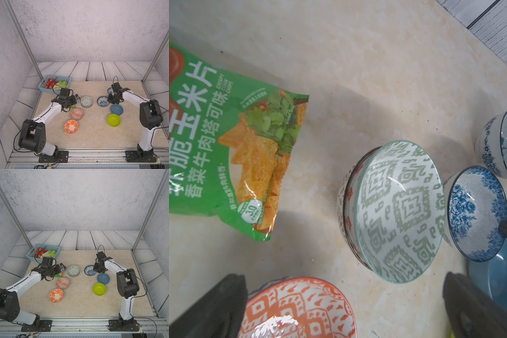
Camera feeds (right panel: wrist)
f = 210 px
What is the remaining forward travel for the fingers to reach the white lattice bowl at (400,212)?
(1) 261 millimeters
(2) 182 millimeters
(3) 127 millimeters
3
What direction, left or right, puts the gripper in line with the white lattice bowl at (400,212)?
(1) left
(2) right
2
